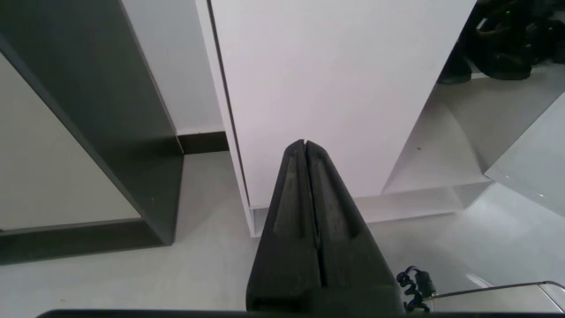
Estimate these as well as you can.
Distance of point (425, 62) from the lens?
Answer:
Depth: 12.0 inches.
Taking 20 inches as the threshold, is point (285, 60) beyond it from the camera? Answer yes or no.
Answer:
No
quick check: point (9, 39) or point (158, 143) closer to cam?
Answer:
Pretty sure it's point (9, 39).
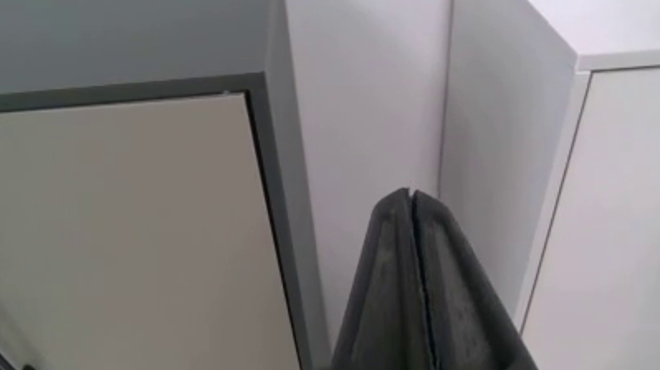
Distance of point (214, 360) from the lens?
Answer:
Depth: 17.1 inches.
Taking 33 inches as the threshold, is point (113, 286) beyond it from the camera? Answer yes or no.
Answer:
No
quick check: point (634, 37) or point (73, 37) closer to cam?
Answer:
Pretty sure it's point (634, 37).
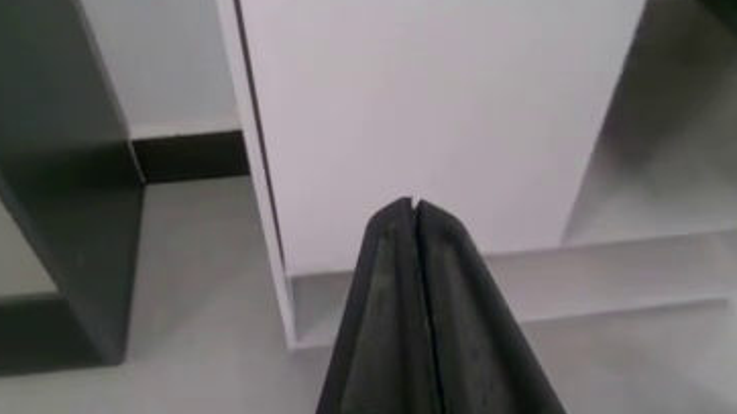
Distance of point (656, 70) from the lens?
Answer:
Depth: 28.0 inches.
Taking 43 inches as the threshold, is point (725, 357) beyond it from the camera? Answer yes or no.
Answer:
No
quick check: point (298, 311) or point (569, 192) closer to cam?
Answer:
Pretty sure it's point (569, 192).
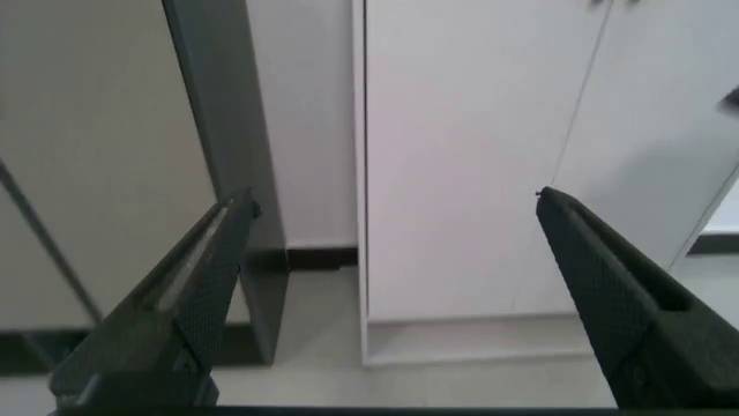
Distance of point (614, 19) from the lens?
Answer:
Depth: 14.0 inches.
Taking 40 inches as the threshold, is point (277, 374) beyond it from the camera? Answer yes or no.
Answer:
No
quick check: point (707, 153) or point (530, 73) closer to cam?
Answer:
Pretty sure it's point (530, 73).
